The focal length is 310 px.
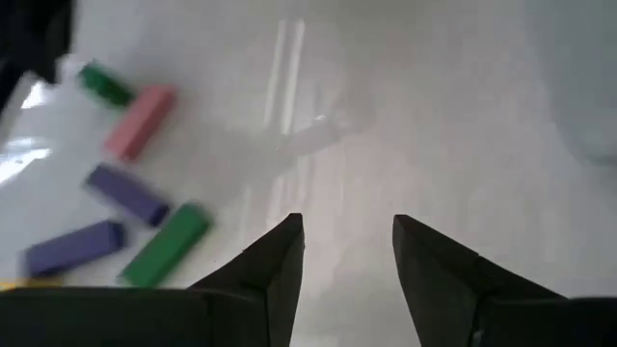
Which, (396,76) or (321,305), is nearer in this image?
(321,305)

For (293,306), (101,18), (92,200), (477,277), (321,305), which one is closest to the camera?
(477,277)

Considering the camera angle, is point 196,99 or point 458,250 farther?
point 196,99

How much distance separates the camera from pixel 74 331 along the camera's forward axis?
0.04 metres

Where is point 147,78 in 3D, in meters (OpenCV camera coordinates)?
(-0.164, -0.098, 0.311)

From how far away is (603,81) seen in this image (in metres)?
0.25

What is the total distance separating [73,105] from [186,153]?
143mm

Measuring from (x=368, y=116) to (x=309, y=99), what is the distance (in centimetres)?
5.5

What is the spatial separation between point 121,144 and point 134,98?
0.06 meters

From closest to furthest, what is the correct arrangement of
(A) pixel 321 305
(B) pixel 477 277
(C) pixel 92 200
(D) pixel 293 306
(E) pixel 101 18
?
(B) pixel 477 277 < (D) pixel 293 306 < (A) pixel 321 305 < (C) pixel 92 200 < (E) pixel 101 18

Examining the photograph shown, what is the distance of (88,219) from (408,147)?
10.95 inches

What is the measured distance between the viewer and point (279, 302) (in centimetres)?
7.1

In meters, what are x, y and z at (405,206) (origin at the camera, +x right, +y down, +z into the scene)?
(0.072, 0.023, 0.237)

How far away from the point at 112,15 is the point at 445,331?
0.44 m

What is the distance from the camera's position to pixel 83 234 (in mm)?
246

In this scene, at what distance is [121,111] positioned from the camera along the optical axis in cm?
30.2

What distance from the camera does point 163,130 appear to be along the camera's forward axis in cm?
28.8

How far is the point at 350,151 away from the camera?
25.8 centimetres

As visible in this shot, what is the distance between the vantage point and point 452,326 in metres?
0.07

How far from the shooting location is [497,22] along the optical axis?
0.930 feet

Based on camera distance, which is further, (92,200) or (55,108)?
(55,108)

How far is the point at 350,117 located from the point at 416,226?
18.9 centimetres

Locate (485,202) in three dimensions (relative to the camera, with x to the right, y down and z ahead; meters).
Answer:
(0.130, 0.020, 0.231)
